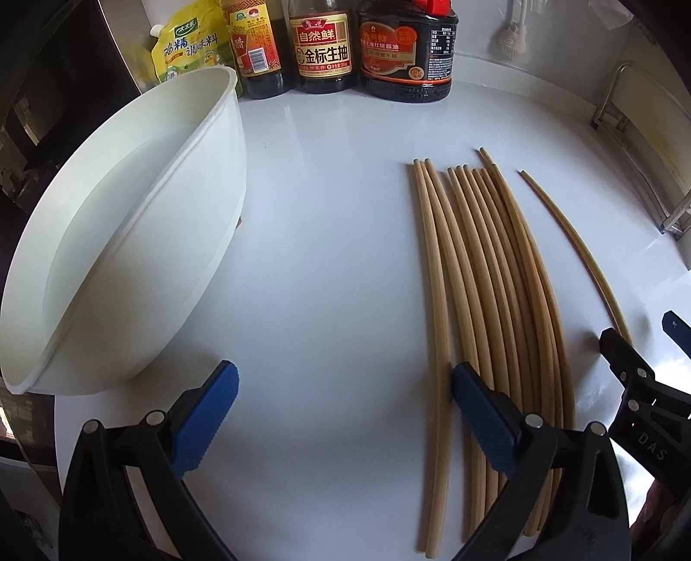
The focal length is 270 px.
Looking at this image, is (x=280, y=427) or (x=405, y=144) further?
(x=405, y=144)

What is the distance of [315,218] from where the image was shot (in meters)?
0.16

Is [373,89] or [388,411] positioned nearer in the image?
[388,411]

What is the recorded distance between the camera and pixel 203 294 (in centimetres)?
14.1

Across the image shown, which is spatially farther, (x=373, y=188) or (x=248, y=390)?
(x=373, y=188)

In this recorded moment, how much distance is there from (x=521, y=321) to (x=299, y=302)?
0.12 metres

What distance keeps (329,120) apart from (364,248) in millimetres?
147

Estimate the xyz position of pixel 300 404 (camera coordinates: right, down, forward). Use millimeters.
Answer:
(-21, 54, 113)

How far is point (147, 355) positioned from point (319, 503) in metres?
0.11

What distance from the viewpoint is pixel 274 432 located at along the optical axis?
10.8cm

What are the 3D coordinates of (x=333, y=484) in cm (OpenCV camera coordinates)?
(-0.5, 8.9, 9.6)

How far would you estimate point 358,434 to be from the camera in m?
0.11

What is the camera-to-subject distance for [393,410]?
0.11m

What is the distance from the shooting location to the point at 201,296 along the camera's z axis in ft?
0.43

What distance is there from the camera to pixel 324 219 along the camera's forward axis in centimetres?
15.6

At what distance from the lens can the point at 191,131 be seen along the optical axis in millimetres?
186

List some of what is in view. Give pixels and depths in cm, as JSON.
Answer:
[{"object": "white bowl", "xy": [129, 241], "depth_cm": 6.5}]

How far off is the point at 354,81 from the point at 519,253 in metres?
0.25
